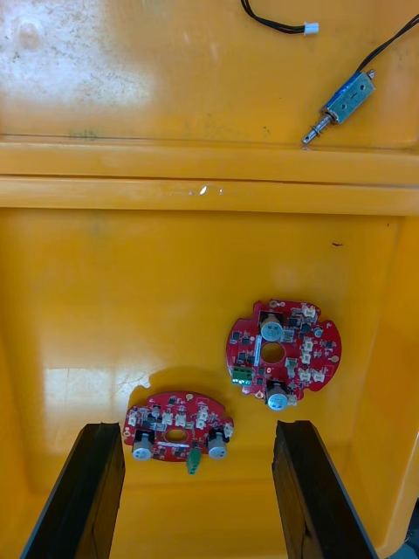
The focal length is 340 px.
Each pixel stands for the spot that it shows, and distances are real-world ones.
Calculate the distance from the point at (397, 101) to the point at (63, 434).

36.9 centimetres

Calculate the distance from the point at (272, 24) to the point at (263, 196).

11.6 centimetres

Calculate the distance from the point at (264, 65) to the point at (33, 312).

23.7 centimetres

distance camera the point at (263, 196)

17.8 centimetres

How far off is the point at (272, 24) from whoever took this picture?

20.7 centimetres

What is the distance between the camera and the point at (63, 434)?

30.0 centimetres

